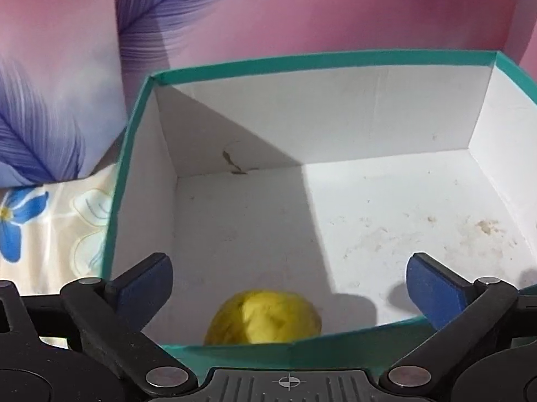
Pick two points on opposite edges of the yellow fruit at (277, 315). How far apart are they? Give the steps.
Actual size ~ 5.6 cm
Edge pixels: (213, 318), (319, 314)
Size in pixels = sqrt((319 - 213)**2 + (318 - 314)**2) = 106 px
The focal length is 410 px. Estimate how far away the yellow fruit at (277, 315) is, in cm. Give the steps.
Distance = focal length * actual size / size in pixels = 410 * 5.6 / 106 = 21.7 cm
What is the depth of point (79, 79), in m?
0.31
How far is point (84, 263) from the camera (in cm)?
28.6
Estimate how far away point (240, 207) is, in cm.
32.8
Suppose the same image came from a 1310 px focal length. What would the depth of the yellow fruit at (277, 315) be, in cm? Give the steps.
Distance = focal length * actual size / size in pixels = 1310 * 5.6 / 106 = 69.2 cm
